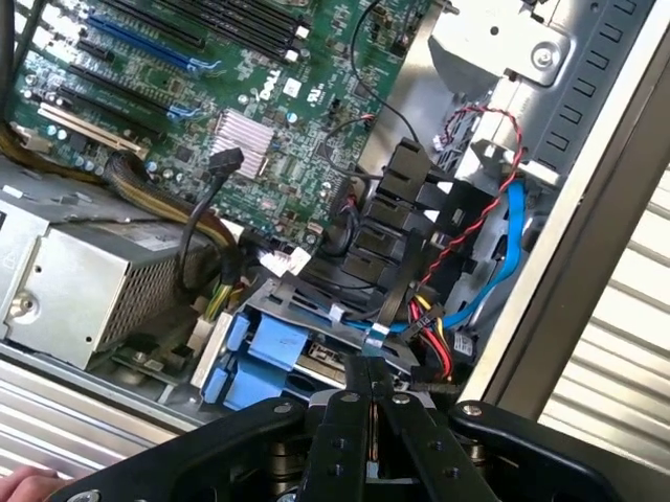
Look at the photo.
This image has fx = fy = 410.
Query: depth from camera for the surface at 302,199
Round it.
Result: roughly 35 cm
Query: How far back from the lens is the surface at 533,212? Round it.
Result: roughly 22 cm
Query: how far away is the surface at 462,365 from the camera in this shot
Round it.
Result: roughly 23 cm
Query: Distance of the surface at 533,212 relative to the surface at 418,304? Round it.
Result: roughly 9 cm
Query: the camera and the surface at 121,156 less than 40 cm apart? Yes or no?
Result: yes
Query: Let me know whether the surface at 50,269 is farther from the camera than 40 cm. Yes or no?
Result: no
